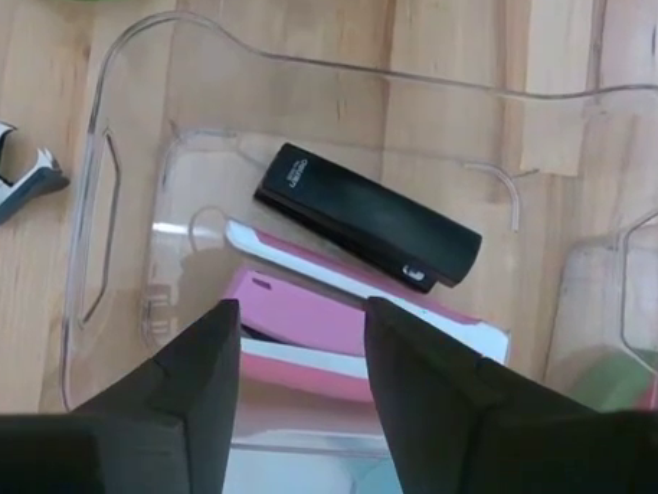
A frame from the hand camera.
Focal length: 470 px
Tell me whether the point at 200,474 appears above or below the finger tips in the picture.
below
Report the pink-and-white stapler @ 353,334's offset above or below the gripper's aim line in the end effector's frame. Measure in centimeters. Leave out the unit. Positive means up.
-8.0
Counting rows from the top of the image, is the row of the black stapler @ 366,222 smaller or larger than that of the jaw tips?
smaller
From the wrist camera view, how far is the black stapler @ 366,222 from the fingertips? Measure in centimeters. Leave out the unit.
13.9
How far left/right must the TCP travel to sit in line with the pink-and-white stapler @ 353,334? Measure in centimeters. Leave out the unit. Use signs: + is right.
+3.7
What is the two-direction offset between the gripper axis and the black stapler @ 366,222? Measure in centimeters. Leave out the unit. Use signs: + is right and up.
(+4.2, -2.1)
